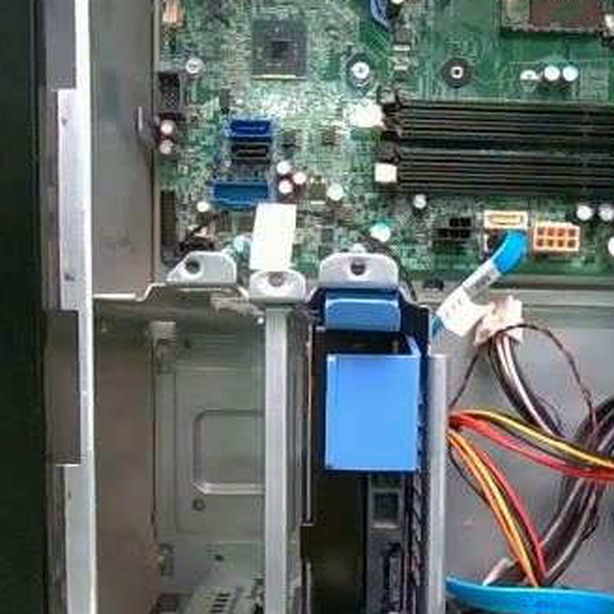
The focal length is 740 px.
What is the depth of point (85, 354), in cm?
15.4
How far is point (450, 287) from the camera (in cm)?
31.1
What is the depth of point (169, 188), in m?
0.30
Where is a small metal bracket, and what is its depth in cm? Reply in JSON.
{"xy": [343, 270], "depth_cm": 16.3}
